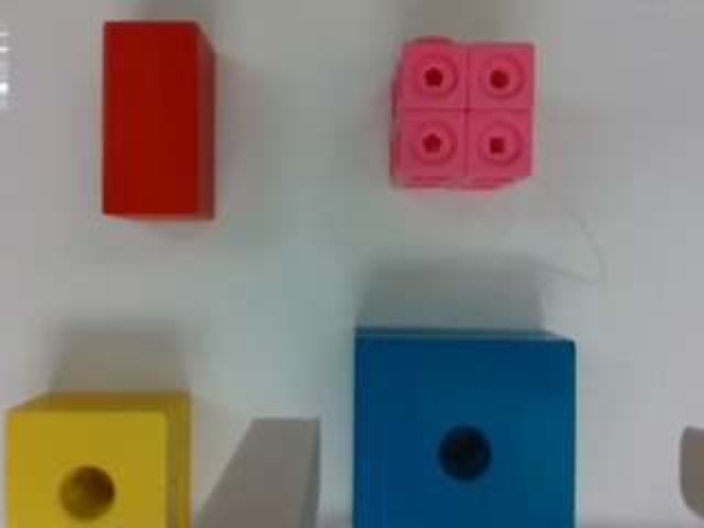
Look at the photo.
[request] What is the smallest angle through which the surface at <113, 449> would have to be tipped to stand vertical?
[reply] 89°
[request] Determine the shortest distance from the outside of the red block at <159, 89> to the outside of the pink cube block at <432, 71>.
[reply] 6 cm
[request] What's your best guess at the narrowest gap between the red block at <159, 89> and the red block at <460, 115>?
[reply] 6 cm
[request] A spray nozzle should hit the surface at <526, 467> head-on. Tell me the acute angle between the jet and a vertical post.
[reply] 1°
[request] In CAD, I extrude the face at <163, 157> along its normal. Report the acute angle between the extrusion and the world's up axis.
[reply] 1°
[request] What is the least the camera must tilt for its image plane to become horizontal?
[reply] 1°
